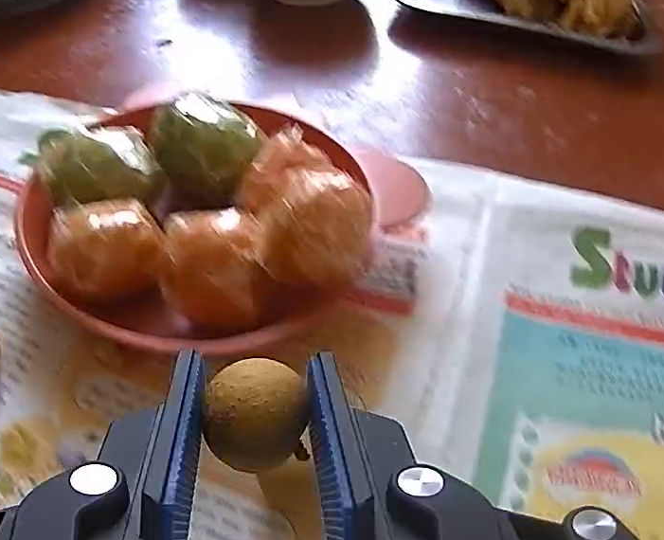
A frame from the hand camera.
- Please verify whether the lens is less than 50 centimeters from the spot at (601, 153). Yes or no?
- yes
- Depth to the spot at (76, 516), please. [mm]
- 70 millimeters
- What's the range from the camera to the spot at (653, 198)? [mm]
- 265 millimeters
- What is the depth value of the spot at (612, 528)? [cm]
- 7.2 centimeters
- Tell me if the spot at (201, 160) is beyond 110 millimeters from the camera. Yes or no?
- yes
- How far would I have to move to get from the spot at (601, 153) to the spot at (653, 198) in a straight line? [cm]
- 4.0 centimeters
